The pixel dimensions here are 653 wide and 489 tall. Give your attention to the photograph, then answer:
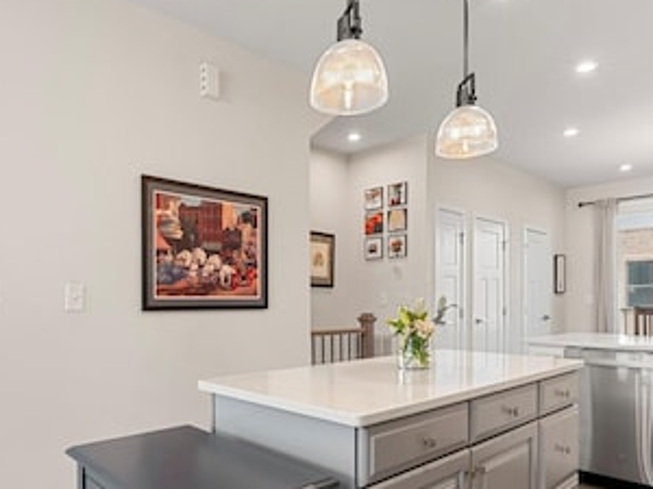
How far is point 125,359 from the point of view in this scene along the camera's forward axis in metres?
2.69

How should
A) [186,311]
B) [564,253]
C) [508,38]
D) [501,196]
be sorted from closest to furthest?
[186,311] → [508,38] → [501,196] → [564,253]

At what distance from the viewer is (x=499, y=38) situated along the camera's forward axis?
3.62 m

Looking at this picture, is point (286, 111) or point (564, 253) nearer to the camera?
point (286, 111)

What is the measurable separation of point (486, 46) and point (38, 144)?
2.72m

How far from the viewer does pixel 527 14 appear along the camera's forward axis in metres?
3.35

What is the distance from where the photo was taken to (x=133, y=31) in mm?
2958

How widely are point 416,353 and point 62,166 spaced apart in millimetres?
1866

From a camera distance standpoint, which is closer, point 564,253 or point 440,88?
point 440,88

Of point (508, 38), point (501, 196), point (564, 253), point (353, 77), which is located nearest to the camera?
point (353, 77)

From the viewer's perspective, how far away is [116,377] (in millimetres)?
2642

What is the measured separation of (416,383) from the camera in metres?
1.78

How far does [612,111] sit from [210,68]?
11.5 ft

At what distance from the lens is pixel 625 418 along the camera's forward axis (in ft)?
10.8

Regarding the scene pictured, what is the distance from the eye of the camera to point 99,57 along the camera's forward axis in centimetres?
280

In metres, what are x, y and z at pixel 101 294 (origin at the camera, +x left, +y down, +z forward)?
(1.15, 0.26, 2.64)

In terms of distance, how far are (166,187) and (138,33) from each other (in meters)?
0.81

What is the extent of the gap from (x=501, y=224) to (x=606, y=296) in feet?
6.59

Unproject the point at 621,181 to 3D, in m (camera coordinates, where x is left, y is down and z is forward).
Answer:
(-3.71, -0.72, 7.65)

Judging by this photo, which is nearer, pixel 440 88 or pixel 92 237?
pixel 92 237

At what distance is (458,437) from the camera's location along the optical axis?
1.61m

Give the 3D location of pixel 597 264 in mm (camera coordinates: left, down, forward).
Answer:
(-3489, 336, 7601)

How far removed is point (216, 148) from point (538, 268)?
5.42 m
